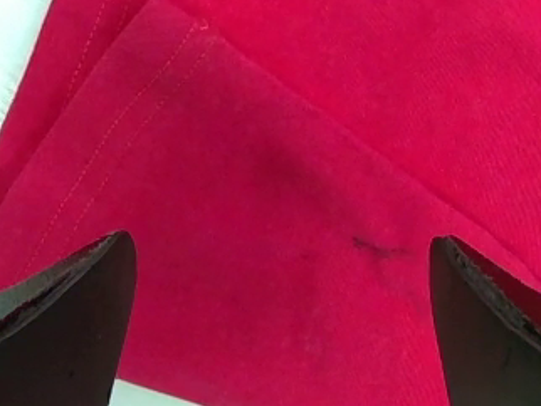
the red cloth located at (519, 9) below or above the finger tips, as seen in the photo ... above
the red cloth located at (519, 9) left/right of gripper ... right
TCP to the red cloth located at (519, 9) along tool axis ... 0.11 m
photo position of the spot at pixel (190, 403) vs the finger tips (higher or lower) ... lower
